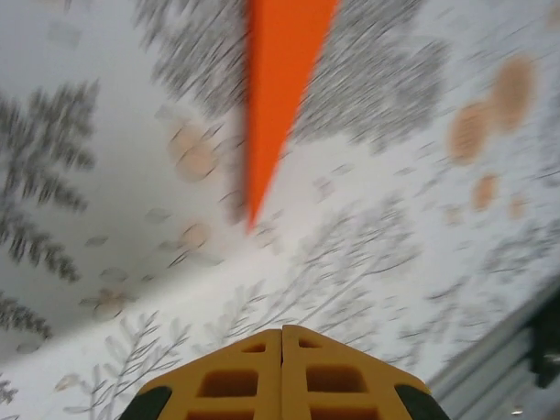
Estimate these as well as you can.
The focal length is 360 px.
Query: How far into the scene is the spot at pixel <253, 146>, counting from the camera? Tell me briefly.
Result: Close to 118mm.
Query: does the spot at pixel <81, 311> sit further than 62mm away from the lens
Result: yes
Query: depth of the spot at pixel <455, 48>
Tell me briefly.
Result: 165mm, roughly.
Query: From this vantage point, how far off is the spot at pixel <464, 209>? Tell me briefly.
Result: Approximately 194mm.
